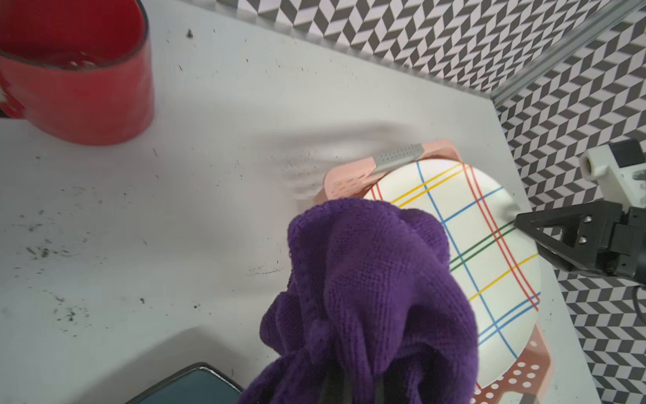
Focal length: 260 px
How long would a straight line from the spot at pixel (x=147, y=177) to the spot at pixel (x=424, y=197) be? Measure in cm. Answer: 27.5 cm
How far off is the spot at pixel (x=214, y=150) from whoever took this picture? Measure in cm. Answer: 27.4 cm
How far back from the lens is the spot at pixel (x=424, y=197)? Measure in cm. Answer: 28.6 cm
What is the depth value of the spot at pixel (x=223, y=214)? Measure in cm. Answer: 25.7 cm
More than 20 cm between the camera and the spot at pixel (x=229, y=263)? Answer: Yes
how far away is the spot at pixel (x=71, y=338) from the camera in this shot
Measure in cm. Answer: 18.5 cm
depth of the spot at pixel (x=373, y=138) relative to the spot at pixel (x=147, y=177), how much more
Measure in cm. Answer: 16.5 cm
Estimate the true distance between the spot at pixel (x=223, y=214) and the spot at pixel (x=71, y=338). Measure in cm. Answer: 13.0 cm
